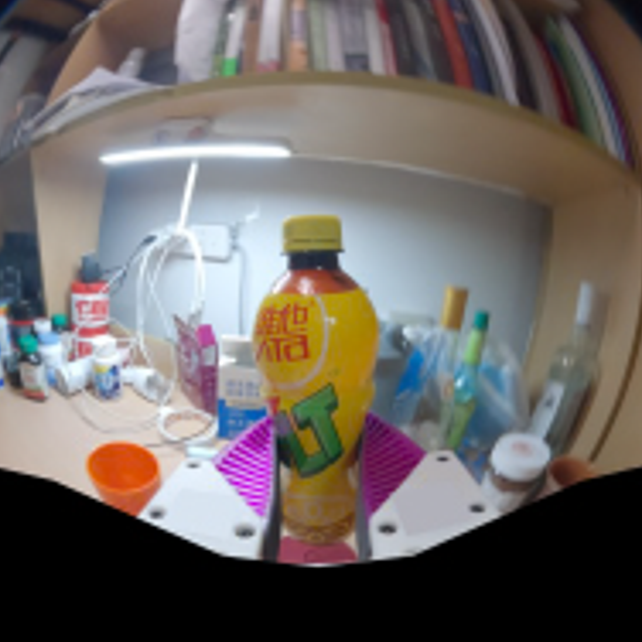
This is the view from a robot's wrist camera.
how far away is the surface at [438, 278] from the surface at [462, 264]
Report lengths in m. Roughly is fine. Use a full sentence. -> The direct distance between the surface at [462, 264] and the surface at [438, 278] works out to 0.06 meters.
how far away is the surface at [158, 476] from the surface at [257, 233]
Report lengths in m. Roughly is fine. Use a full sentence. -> The direct distance between the surface at [257, 233] and the surface at [158, 476] works out to 0.50 meters.
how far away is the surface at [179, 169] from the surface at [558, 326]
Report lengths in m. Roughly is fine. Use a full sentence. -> The direct distance between the surface at [558, 326] and the surface at [179, 169] works out to 0.84 meters.
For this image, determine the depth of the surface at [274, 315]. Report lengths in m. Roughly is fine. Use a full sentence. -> The distance between the lens and the surface at [274, 315] is 0.10 meters.
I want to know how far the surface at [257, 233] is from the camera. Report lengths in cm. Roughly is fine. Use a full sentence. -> In camera coordinates, the surface at [257, 233] has a depth of 59 centimeters.
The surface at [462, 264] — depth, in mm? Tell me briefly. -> The depth of the surface at [462, 264] is 546 millimeters.
